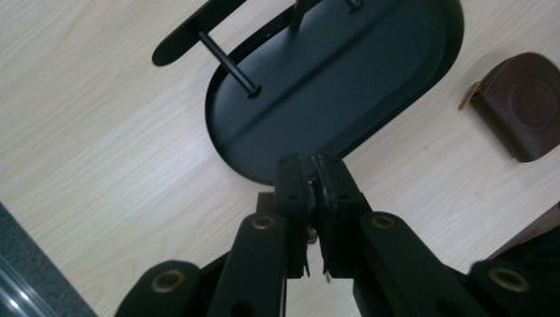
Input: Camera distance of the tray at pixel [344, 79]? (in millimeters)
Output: 316 millimeters
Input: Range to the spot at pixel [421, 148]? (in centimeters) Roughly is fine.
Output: 33 centimeters
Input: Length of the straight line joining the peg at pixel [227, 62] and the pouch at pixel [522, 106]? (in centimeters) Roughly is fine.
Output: 33 centimeters
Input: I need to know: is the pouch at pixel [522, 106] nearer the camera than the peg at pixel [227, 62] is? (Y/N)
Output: N
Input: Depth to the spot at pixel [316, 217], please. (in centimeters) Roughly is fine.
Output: 9 centimeters
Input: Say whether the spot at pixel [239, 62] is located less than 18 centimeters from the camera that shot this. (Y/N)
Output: N
